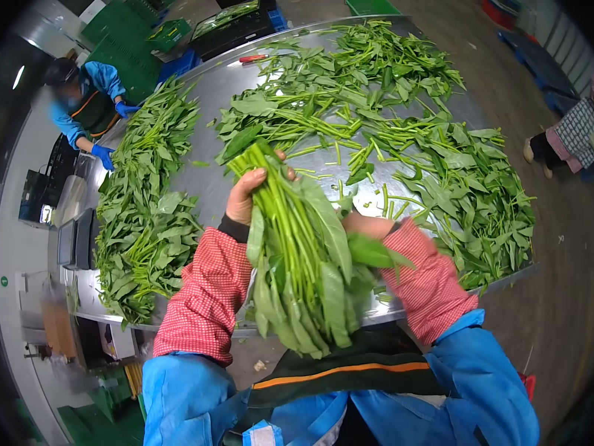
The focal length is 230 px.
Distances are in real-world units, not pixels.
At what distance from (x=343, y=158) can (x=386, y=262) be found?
364 mm

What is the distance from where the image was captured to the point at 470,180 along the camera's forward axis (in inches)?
16.42

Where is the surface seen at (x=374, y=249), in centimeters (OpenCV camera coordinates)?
(10.0, 3.4, 28.2)

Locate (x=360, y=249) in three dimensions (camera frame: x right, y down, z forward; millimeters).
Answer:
(82, 34, 287)

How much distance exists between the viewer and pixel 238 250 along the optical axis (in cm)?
30.2

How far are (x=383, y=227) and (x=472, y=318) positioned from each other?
0.21m

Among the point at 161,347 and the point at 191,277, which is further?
the point at 191,277

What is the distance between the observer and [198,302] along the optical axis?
0.900 ft

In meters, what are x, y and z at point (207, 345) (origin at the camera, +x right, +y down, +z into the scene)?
(-0.118, 0.159, 0.251)

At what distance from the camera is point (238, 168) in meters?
0.29

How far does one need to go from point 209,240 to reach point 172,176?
22.46 inches

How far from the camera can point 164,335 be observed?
24.2 cm

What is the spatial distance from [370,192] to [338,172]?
95mm

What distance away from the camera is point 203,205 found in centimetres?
66.5

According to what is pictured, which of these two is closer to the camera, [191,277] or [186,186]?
[191,277]

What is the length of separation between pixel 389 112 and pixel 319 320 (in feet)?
1.86

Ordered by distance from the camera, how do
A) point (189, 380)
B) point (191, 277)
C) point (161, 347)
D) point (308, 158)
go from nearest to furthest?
point (189, 380) → point (161, 347) → point (191, 277) → point (308, 158)

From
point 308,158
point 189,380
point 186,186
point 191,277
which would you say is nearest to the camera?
point 189,380

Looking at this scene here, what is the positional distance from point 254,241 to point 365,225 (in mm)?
168

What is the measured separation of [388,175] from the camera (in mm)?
530

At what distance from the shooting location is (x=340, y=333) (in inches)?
12.54

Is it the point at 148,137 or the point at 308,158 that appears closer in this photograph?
the point at 308,158

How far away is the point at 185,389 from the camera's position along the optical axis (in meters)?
0.18
